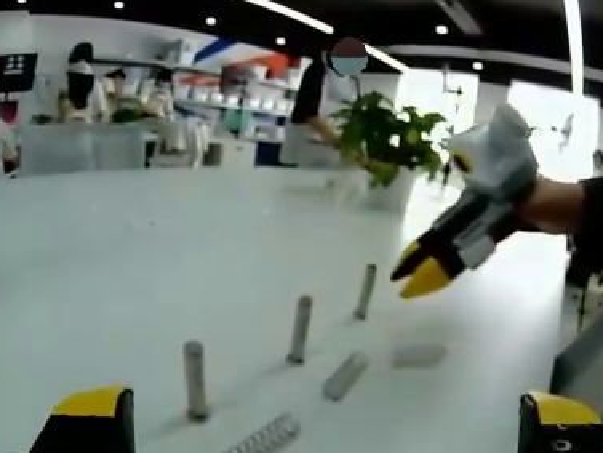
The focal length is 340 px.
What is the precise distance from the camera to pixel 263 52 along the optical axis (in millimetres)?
4713

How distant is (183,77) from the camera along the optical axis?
13.830 feet

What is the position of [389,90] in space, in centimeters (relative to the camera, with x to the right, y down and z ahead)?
(141.0, -226.4, 514.6)

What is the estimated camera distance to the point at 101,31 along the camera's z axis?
337.6 centimetres

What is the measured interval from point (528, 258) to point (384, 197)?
0.42 metres

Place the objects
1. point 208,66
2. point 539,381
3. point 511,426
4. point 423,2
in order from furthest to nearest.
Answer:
1. point 208,66
2. point 423,2
3. point 539,381
4. point 511,426

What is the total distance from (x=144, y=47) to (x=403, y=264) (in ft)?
15.97

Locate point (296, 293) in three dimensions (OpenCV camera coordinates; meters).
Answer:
(-0.006, 0.076, 0.379)

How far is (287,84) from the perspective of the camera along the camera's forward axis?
5.10 m

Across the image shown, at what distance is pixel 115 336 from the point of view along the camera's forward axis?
24.7 centimetres

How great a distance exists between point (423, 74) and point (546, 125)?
7.111ft

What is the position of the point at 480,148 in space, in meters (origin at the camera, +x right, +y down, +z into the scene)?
(0.154, -0.070, 0.260)

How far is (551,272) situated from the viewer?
0.58 meters

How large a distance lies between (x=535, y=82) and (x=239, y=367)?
499.5 cm

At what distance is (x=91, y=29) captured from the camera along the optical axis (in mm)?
3285

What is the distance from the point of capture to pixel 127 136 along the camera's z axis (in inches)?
41.85

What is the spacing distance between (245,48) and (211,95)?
3.199 feet

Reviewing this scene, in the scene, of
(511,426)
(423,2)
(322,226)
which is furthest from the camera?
(423,2)

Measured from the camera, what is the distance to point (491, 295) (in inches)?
17.18

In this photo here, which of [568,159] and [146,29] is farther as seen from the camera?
[146,29]

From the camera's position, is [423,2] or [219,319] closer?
[219,319]

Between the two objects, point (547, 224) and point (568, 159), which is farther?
point (568, 159)

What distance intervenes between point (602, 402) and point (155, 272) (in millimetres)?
468
